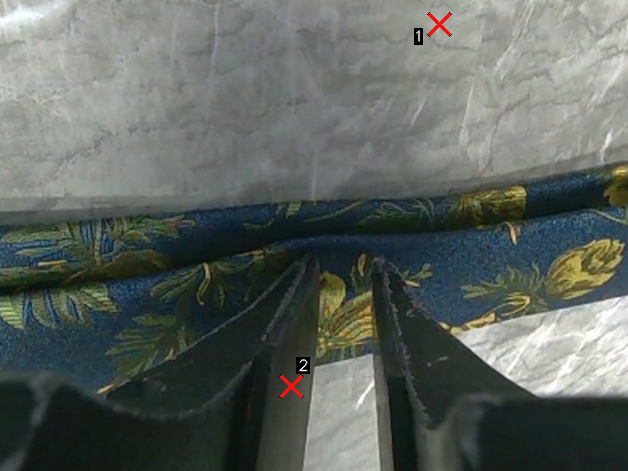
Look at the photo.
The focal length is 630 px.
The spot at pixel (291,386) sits 0.10 m from the camera.
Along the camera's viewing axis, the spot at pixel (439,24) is 0.13 m out.
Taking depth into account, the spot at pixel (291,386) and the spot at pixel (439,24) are 0.08 m apart.
